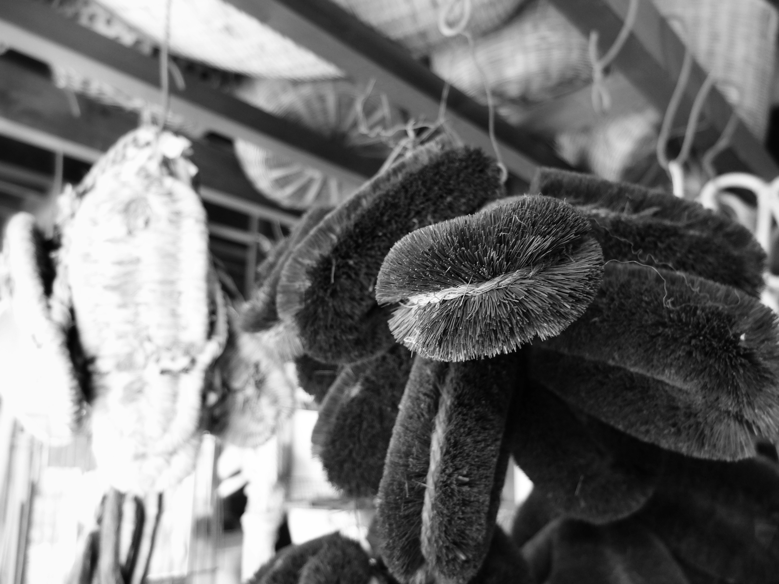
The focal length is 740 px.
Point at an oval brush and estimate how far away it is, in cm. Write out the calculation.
Pixel: (490, 279)
Edges: (381, 303), (599, 247)
Apparent span = √((599 − 381)² + (303 − 247)²) = 225 px
Real span ≈ 11.0 cm
Distance from the camera = focal length × real span ÷ apparent span = 740 × 11.0 ÷ 225 = 36.2 cm
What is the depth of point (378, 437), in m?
0.48
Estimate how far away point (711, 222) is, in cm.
48.9
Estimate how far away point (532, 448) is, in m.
0.50
